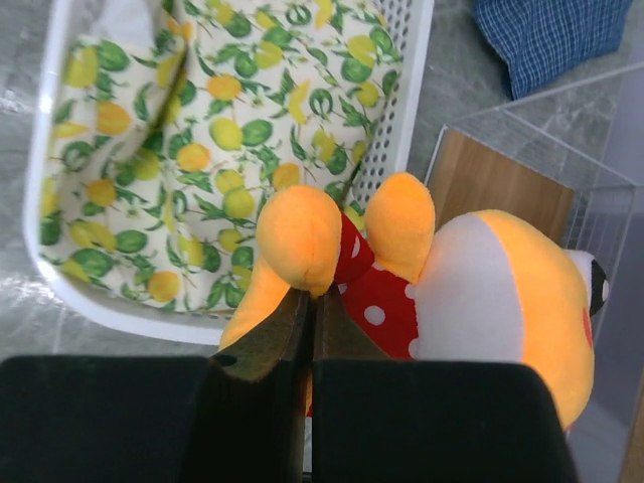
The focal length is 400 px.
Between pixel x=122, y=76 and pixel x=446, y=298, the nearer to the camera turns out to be pixel x=446, y=298.
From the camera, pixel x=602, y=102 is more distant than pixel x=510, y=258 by 0.34 m.
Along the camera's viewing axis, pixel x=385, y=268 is 0.16 m out.
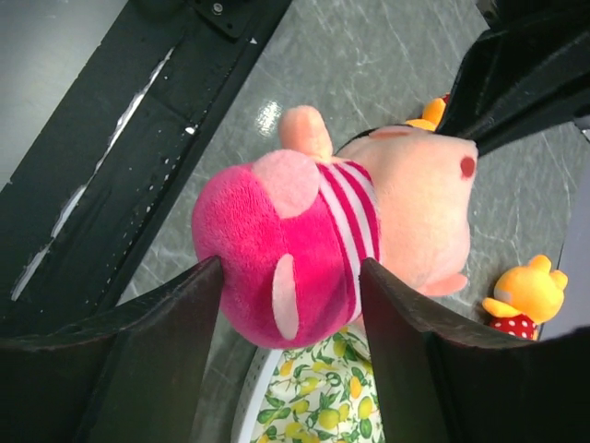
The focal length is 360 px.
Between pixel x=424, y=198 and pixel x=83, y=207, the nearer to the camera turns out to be pixel x=424, y=198.
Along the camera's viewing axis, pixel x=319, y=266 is 0.13 m out.
